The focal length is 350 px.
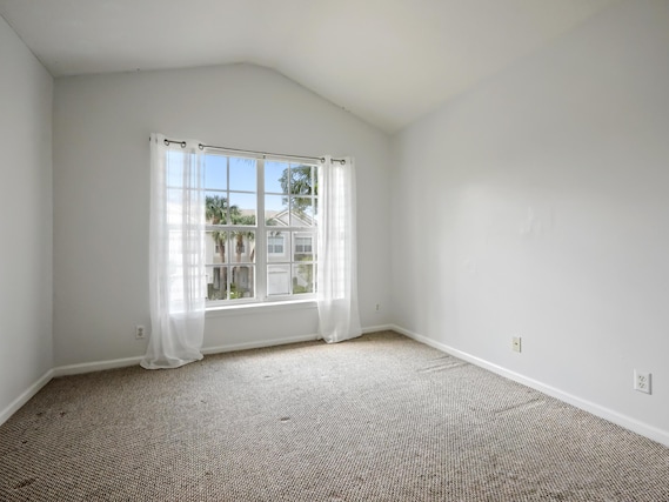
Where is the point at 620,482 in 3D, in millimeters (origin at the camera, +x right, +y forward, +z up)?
(1319, 1579, -1068)

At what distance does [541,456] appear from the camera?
1.78m

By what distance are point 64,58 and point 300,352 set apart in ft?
10.4

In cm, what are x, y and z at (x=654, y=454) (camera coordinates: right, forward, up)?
(168, 179, -107)

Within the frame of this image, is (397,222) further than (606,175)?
Yes

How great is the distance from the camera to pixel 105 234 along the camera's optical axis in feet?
10.5

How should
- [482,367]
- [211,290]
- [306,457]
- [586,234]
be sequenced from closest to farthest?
[306,457] < [586,234] < [482,367] < [211,290]

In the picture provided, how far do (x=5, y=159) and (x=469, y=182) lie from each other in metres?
3.46

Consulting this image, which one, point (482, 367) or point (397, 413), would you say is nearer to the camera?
point (397, 413)

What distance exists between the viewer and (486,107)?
300 centimetres

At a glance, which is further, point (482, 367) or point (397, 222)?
point (397, 222)

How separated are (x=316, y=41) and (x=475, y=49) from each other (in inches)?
54.3

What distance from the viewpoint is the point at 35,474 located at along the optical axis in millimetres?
1742

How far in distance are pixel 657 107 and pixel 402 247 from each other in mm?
2623

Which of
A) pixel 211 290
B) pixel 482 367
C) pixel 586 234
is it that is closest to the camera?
pixel 586 234

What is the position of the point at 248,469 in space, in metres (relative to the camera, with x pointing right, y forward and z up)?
(-0.42, 1.75, -1.08)

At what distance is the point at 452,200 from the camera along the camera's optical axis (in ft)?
11.3

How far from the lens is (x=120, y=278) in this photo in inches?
128

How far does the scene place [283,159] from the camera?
154 inches

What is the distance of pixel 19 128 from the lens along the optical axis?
250cm

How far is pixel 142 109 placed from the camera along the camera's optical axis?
10.9 feet

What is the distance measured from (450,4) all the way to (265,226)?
103 inches

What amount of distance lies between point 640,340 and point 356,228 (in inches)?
111
